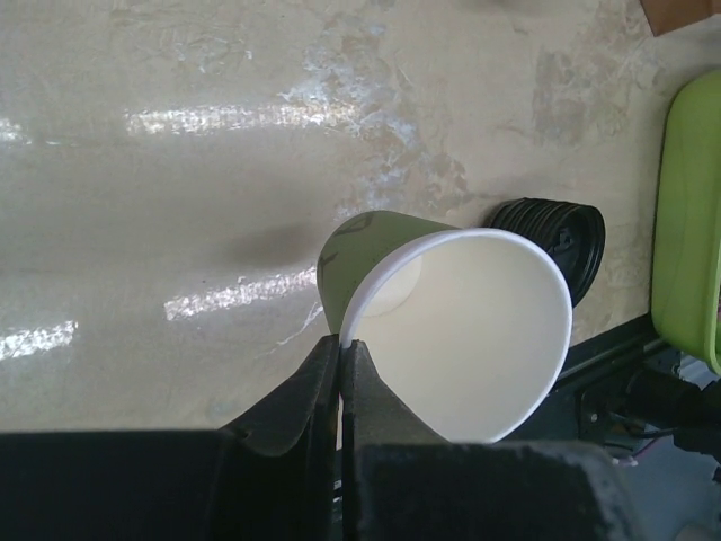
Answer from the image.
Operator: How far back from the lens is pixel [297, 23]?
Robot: The z-distance from the camera to pixel [297, 23] is 27.7cm.
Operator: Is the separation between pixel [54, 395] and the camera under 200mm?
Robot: No
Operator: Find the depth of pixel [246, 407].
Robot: The distance from the camera to pixel [246, 407] is 30.9cm.
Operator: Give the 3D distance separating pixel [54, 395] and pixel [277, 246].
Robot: The distance separating pixel [54, 395] and pixel [277, 246] is roughly 15.6cm.
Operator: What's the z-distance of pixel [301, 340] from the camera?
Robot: Pixel [301, 340] is at a depth of 31.9cm.
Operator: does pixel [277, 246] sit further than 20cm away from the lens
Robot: Yes
